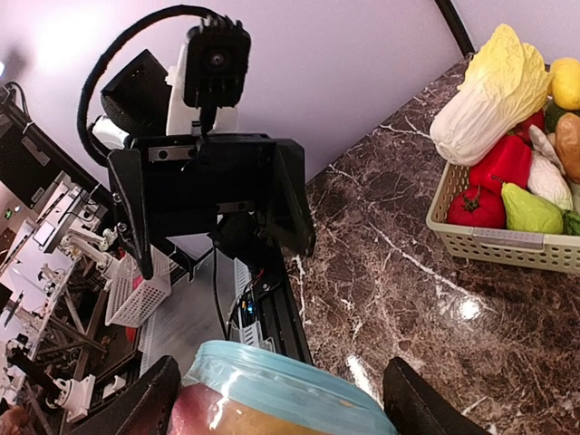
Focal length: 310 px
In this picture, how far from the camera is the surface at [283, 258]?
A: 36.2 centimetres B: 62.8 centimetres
B: 62.8 centimetres

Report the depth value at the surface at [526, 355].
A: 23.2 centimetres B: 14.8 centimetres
A: 23.2 centimetres

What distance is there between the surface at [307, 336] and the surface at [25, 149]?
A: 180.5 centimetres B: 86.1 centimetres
B: 86.1 centimetres

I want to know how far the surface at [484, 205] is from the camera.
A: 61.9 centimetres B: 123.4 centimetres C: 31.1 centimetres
C: 31.1 centimetres

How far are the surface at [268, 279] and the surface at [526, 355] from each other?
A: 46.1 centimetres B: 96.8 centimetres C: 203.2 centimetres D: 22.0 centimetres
A: 46.1 centimetres

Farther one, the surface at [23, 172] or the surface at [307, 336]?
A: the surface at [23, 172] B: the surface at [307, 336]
A: the surface at [23, 172]

